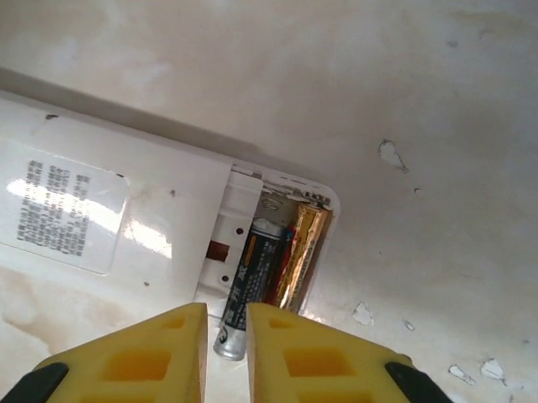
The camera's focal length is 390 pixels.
> Which way, and how far, should the hand shift sideways to be centered on the remote near column 87, row 201? Answer in a sentence.
The lateral offset of the remote near column 87, row 201 from the gripper fingertips is 4.1cm to the left.
> To have my jaws aim straight at the remote near column 87, row 201, which way in my camera view: up or down? Answer in a sentence.
The gripper, to aim squarely at the remote near column 87, row 201, must move in the image up.
> How far do the arm's fingertips sit from the batteries near column 258, row 262? Answer in a sentence.
The straight-line distance between the gripper tips and the batteries near column 258, row 262 is 2.6cm.
> What depth does the camera see the remote near column 87, row 201 at? Answer in a sentence.
Measured from the camera, the remote near column 87, row 201 is 11.4cm away.
